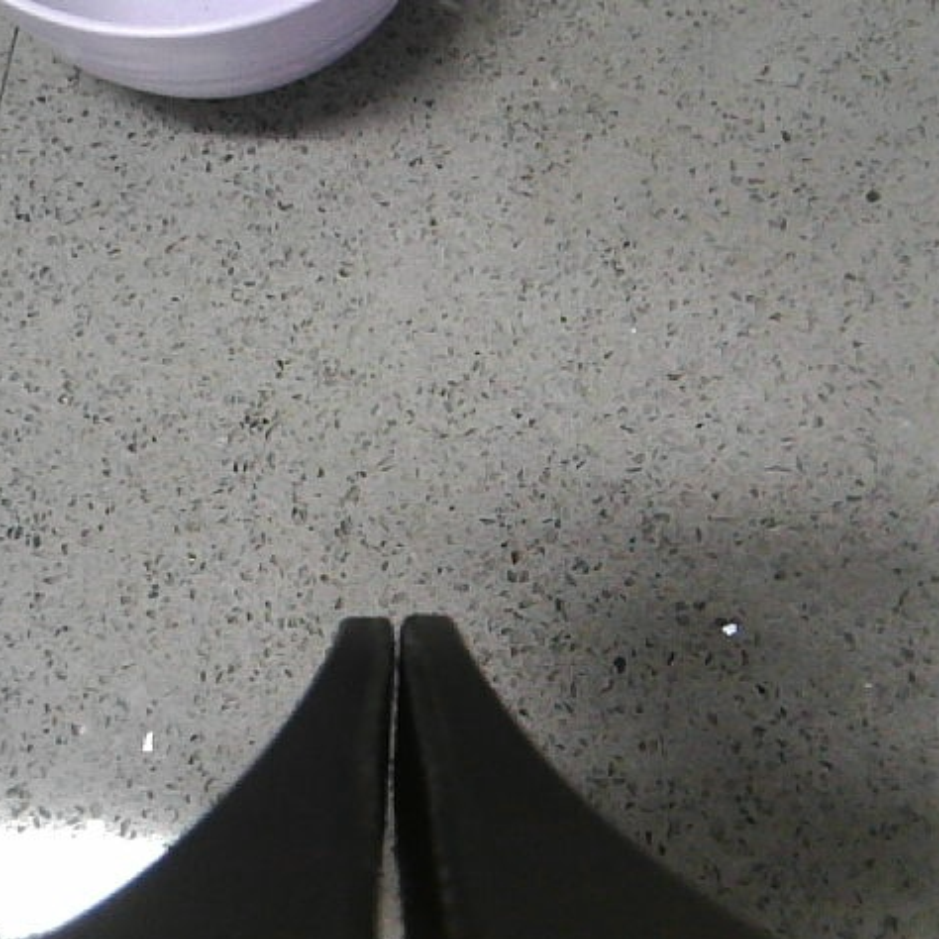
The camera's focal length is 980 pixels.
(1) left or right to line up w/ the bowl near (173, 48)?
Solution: Left.
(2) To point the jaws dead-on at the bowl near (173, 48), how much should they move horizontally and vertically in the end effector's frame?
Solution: 4.8 centimeters to the left, 7.4 centimeters up.
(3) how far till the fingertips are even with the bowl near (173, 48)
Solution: About 13.2 centimeters.
